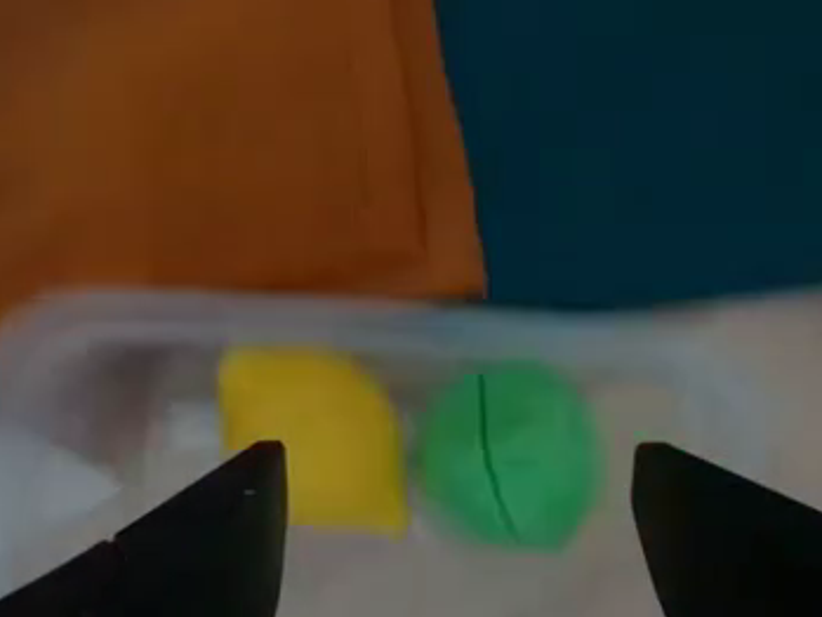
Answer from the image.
Determine the axial distance between the fingertips and the green ball at pixel [507, 453]. I need it in cm. Round it. Answer: 7 cm.
Relative to the hand, does the green ball at pixel [507, 453] fall on the left or right? Answer: Right.
